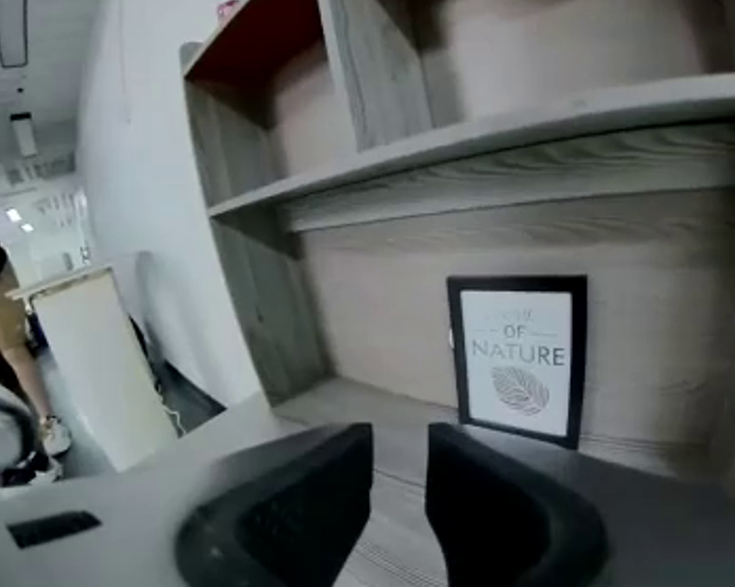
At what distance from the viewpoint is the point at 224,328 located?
3.173 ft

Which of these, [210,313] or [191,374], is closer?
[210,313]

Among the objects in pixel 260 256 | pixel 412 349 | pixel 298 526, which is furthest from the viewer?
pixel 260 256

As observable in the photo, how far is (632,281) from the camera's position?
0.802 feet

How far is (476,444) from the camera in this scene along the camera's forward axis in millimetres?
93

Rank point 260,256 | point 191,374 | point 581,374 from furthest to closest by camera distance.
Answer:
1. point 191,374
2. point 260,256
3. point 581,374

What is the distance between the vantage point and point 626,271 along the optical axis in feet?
0.81

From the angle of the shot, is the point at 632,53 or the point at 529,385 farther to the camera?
the point at 529,385

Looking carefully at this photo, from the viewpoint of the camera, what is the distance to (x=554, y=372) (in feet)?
1.03

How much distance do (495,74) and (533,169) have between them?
4.10 inches

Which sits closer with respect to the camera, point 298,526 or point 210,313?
point 298,526

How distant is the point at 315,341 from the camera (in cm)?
60.4

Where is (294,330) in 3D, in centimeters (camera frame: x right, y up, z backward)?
(-13.2, -6.7, -57.1)

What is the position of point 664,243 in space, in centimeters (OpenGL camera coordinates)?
(26.4, 4.1, -21.5)

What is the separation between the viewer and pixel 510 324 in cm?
33.4

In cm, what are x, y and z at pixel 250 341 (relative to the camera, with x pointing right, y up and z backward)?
(-19.2, -7.9, -51.0)

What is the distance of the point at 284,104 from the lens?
1.510 feet

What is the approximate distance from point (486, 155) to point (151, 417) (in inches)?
59.96

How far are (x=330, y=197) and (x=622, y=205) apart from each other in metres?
0.36

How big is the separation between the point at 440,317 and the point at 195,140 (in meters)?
0.44

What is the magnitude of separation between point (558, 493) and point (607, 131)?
10.87 inches

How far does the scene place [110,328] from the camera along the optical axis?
1.02 m

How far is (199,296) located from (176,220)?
0.27 meters
